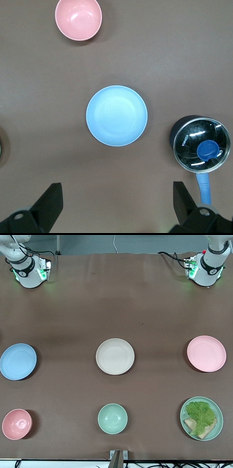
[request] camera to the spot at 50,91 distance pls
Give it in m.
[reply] 0.644
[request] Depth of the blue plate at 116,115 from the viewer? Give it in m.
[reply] 0.624
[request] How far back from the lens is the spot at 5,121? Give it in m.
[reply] 0.669
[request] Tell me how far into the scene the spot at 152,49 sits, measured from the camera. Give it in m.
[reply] 0.597
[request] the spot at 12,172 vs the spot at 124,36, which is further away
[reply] spot at 12,172
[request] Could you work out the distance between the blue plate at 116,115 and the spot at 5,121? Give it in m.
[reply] 0.385
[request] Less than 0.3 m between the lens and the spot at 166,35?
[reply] No
